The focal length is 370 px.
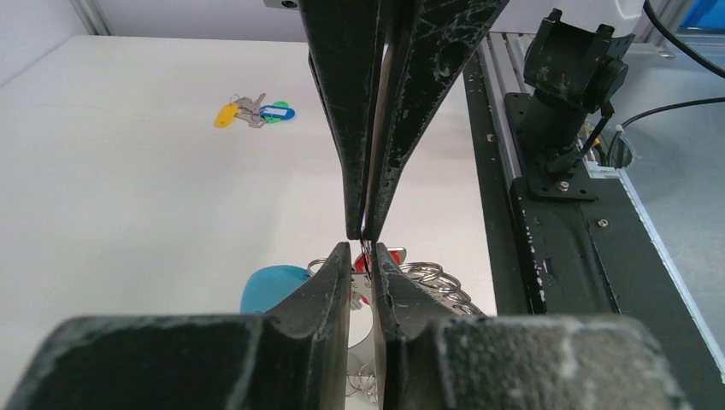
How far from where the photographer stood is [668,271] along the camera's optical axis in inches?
13.31

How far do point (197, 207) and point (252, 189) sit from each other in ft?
0.20

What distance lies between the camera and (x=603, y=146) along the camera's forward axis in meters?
0.45

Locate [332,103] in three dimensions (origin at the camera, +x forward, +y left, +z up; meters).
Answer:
(0.102, 0.009, 0.029)

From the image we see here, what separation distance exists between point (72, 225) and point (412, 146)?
416 millimetres

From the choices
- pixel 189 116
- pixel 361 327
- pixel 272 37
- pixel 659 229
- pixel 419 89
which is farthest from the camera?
pixel 272 37

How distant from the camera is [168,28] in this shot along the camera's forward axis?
70.3 centimetres

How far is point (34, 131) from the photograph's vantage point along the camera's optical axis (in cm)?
48.0

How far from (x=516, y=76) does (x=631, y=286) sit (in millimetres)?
365

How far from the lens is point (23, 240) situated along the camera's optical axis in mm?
367

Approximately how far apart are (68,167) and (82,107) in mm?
134

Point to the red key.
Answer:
(397,255)

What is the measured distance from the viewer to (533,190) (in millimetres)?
392

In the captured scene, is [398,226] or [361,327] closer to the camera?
[361,327]

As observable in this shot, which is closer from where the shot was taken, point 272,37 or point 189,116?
point 189,116

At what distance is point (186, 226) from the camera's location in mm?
377

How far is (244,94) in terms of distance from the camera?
21.08 inches

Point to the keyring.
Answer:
[432, 278]

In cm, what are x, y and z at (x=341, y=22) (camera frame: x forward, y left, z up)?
(8.6, 0.6, 4.4)

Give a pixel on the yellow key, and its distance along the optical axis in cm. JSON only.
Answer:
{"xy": [225, 114], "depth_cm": 50.2}
